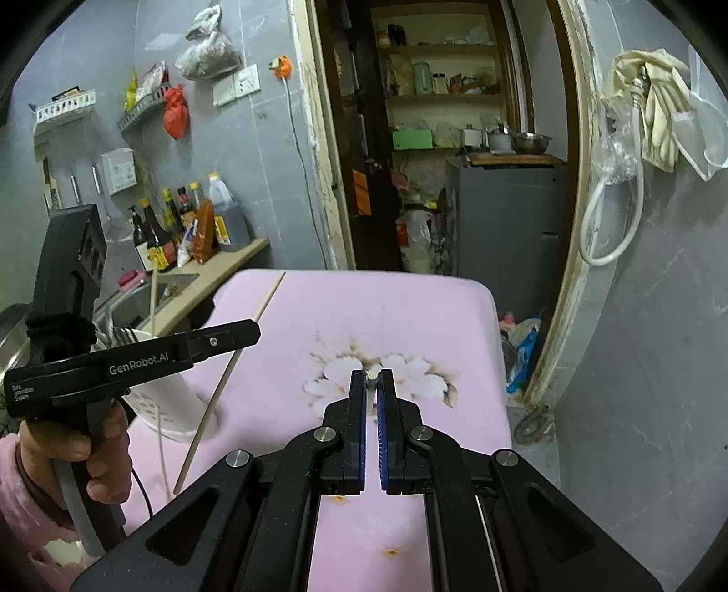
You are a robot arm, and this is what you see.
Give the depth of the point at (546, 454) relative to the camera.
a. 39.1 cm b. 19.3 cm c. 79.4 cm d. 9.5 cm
c. 79.4 cm
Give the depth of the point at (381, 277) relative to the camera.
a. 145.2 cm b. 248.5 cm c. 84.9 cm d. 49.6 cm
d. 49.6 cm
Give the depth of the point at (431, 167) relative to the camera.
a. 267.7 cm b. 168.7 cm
b. 168.7 cm
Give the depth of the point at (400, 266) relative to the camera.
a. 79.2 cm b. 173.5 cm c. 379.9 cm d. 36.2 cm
b. 173.5 cm
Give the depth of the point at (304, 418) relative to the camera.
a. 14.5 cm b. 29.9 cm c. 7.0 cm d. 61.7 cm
b. 29.9 cm
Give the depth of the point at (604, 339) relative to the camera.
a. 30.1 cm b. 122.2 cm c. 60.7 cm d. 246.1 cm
c. 60.7 cm
